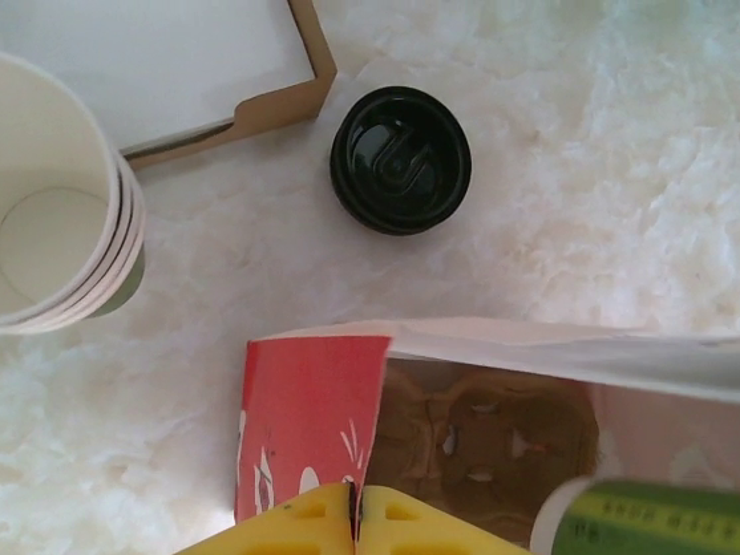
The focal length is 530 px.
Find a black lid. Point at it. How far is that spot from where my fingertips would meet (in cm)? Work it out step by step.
Where the fingertips would meet: at (357, 513), depth ≈ 9.4 cm
Black lid: at (401, 153), depth ≈ 34.0 cm
Forward = object depth - fingertip depth = 34.0 - 9.4 = 24.6 cm
Right of the fingertips ≈ 3.1 cm
Down from the fingertips ≈ -14.5 cm
Straight-line distance = √(forward² + right² + down²) = √(24.6² + 3.1² + (-14.5)²) = 28.7 cm
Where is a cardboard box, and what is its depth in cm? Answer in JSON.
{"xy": [682, 410], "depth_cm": 23.3}
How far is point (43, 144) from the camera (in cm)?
21.2
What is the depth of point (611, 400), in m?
0.263
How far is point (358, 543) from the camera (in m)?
0.070
